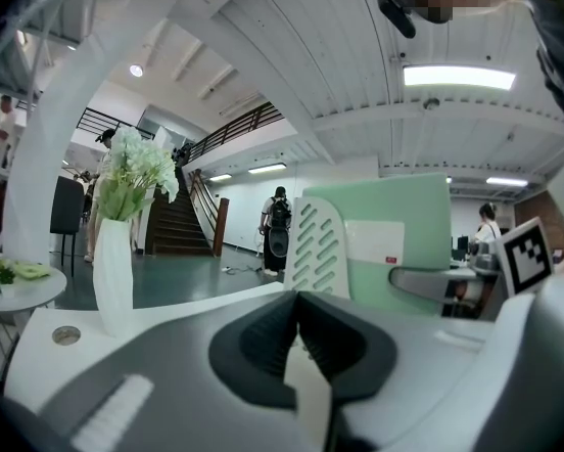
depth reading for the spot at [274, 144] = 2.6 m
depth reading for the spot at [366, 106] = 1.6 m
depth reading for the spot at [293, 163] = 3.7 m
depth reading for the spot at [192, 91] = 4.5 m
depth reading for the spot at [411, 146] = 2.1 m
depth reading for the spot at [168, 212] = 3.2 m
